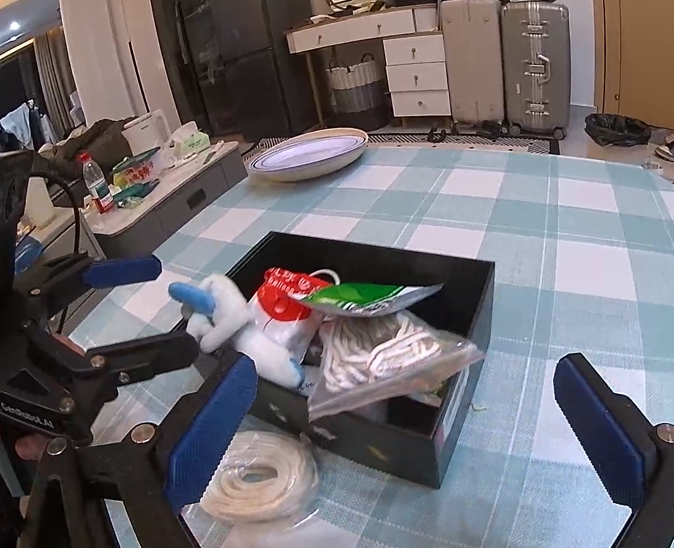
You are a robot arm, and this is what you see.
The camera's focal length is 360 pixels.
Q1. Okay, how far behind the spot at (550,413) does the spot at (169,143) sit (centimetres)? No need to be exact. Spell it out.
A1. One hundred two centimetres.

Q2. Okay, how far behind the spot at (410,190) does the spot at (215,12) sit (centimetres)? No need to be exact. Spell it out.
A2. One hundred fifty centimetres.

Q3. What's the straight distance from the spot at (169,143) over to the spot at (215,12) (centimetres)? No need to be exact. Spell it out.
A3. One hundred fifty-four centimetres.

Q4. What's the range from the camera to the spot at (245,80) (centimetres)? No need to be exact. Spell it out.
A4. Two hundred twenty-two centimetres.

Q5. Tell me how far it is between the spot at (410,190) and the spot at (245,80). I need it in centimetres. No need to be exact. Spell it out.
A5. Two hundred twenty-eight centimetres.

